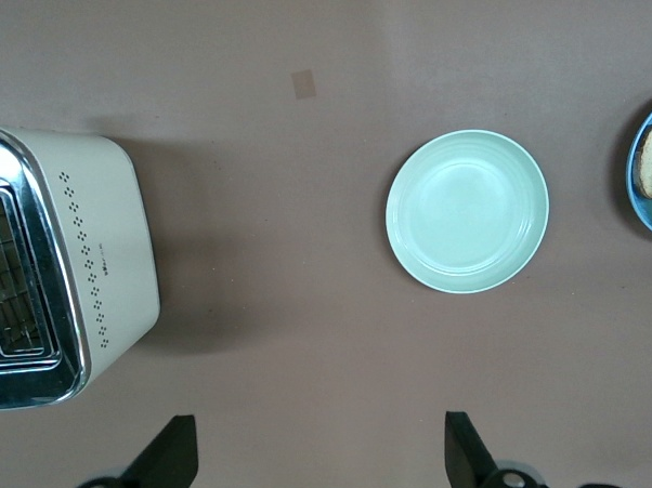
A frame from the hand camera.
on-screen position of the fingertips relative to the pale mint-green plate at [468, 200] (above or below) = below
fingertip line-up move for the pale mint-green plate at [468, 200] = 156 mm to the right, then 110 mm up
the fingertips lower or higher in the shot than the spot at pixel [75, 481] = higher
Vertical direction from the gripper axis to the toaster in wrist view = up
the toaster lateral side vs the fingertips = left
